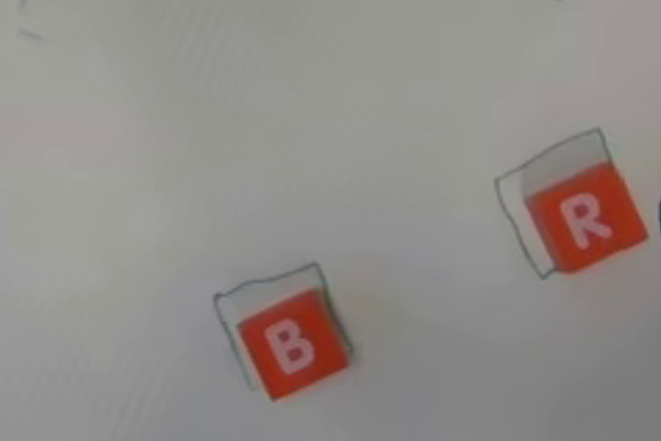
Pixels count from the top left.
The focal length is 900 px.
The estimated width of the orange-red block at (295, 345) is 3.2 centimeters.
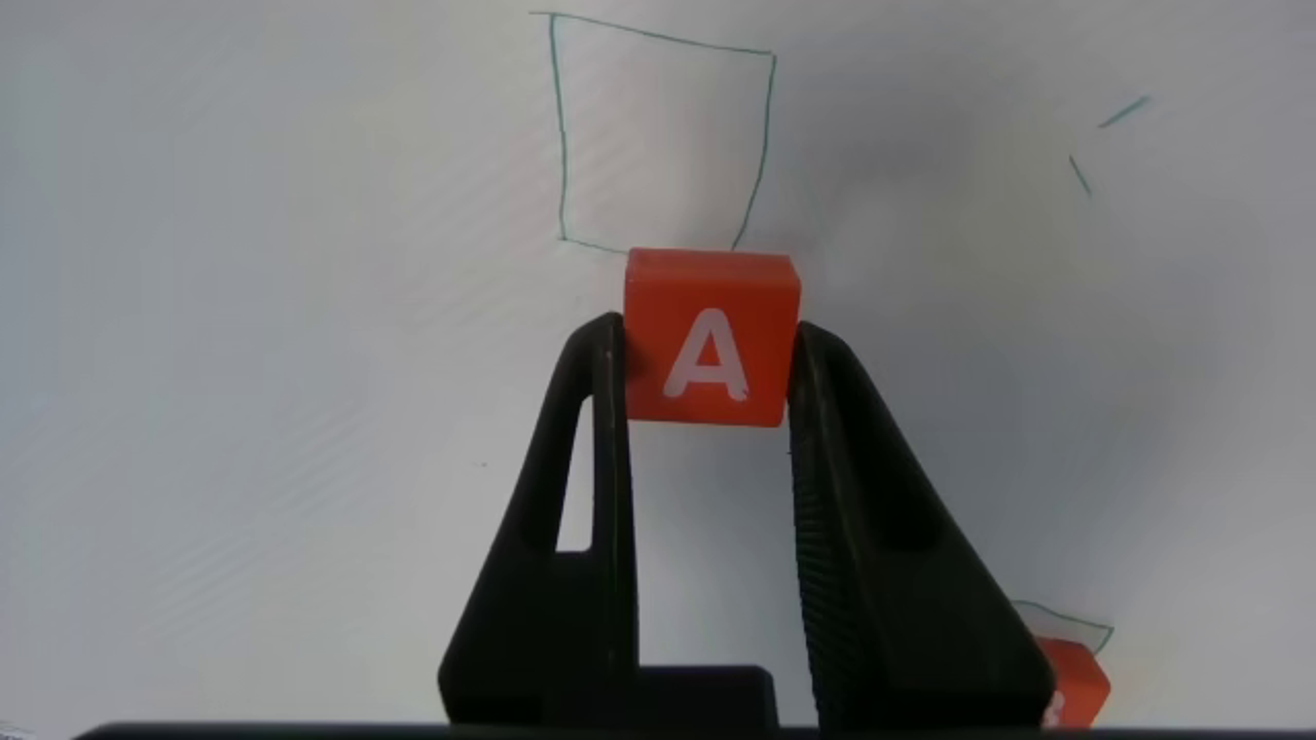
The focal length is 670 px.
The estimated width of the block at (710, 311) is 2.9 centimeters.
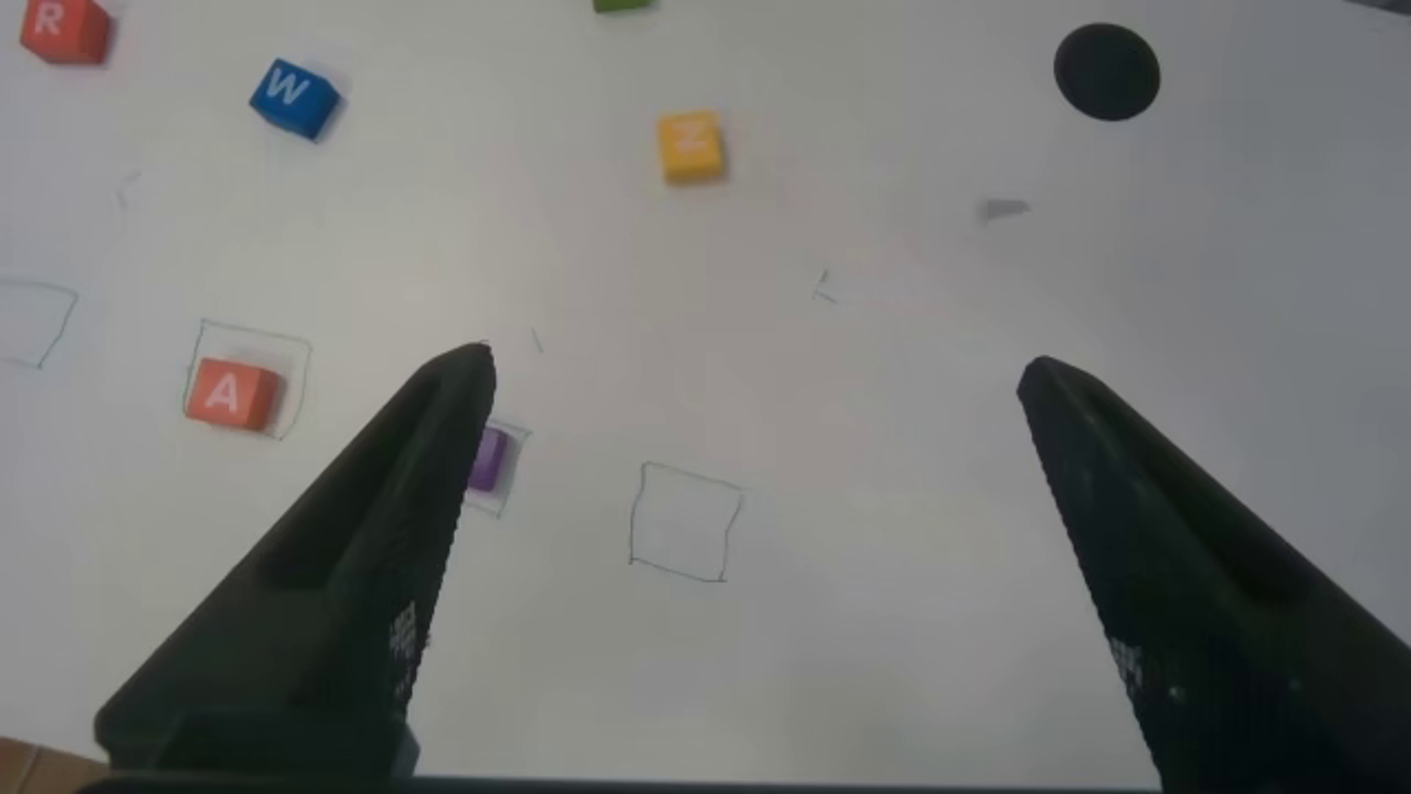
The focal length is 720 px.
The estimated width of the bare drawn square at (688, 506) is 4.7 centimeters.
